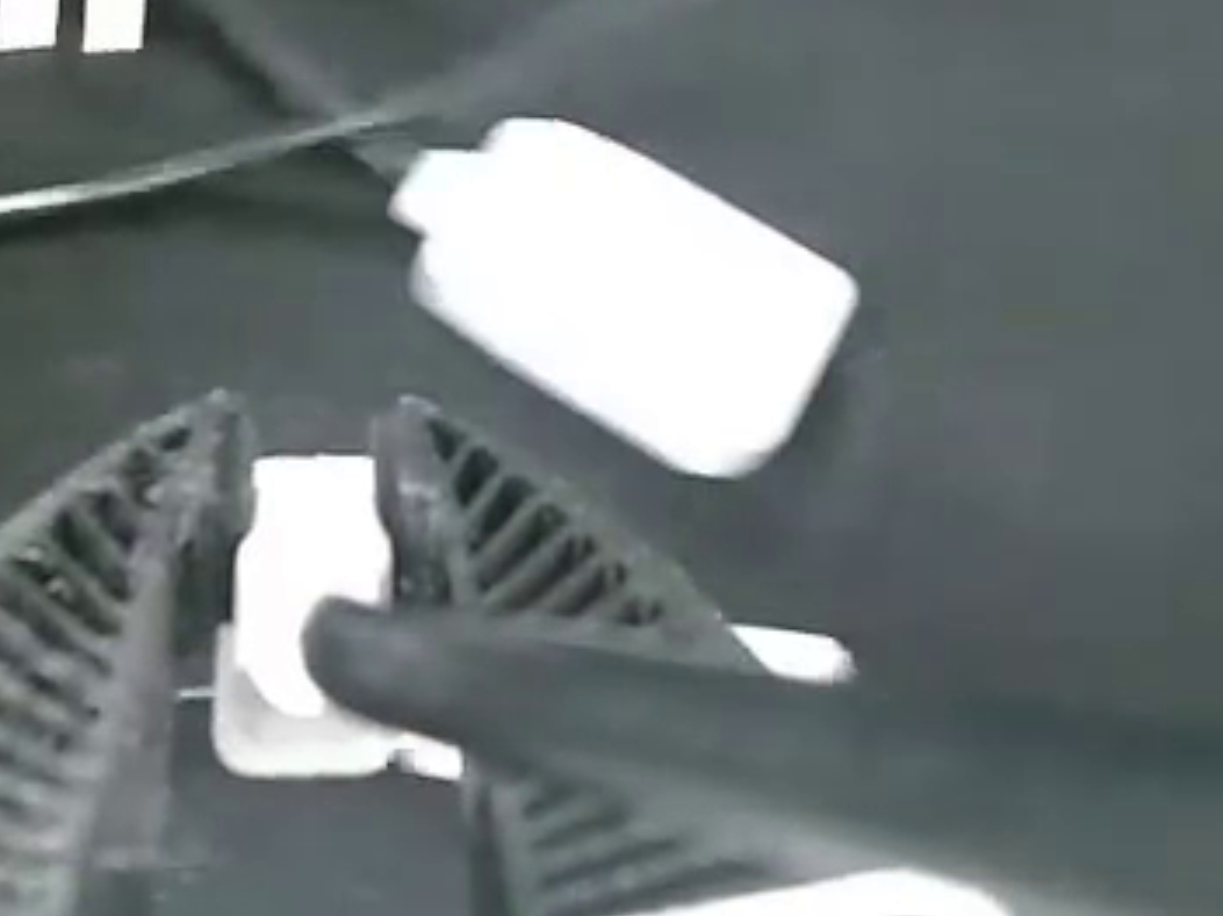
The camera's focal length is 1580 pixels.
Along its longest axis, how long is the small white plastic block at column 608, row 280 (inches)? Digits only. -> 2.4
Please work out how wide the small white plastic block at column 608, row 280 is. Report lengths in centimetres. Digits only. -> 3.4
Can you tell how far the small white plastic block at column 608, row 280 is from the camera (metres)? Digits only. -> 0.207
